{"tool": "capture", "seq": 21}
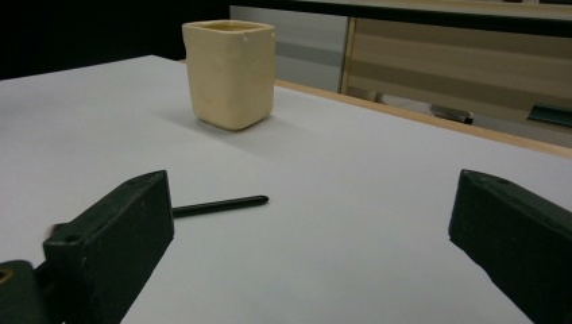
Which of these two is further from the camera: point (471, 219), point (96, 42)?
point (96, 42)

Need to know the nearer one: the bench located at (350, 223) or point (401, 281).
point (401, 281)

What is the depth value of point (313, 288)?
17.0 cm

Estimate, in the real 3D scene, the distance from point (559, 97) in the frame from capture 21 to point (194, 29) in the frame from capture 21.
135.1 cm

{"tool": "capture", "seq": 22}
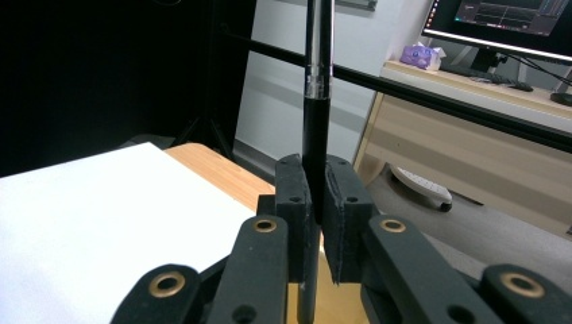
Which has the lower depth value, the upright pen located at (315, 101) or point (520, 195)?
the upright pen located at (315, 101)

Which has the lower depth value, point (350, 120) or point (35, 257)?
point (35, 257)

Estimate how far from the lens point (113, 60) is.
105.5 cm

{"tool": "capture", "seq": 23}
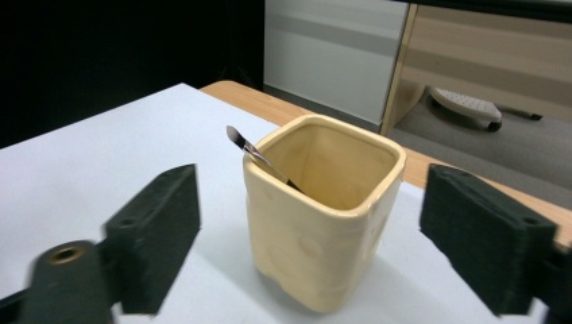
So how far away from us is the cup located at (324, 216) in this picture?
14.3 cm

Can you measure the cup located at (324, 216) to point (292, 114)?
35.5 cm

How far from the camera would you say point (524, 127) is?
161.0 cm

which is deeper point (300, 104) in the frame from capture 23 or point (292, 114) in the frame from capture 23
point (300, 104) in the frame from capture 23

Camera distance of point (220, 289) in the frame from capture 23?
22.2 cm

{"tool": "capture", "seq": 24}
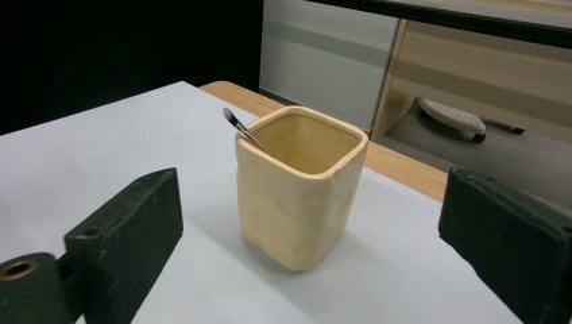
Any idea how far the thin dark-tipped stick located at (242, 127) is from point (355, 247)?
15.5 cm

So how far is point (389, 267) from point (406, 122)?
170.7 cm

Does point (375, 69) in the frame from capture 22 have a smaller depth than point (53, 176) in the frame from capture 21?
no

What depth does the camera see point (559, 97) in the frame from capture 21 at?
107.4 cm

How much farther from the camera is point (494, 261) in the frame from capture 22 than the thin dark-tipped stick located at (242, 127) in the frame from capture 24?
116.9 cm

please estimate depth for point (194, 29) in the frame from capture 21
29.6 cm

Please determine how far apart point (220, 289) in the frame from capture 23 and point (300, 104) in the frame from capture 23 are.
148.7 cm

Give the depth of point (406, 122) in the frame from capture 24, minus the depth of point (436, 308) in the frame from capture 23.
158.4 cm

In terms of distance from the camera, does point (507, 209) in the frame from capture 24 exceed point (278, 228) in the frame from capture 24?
no

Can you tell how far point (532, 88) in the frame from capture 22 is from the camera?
113.9 cm

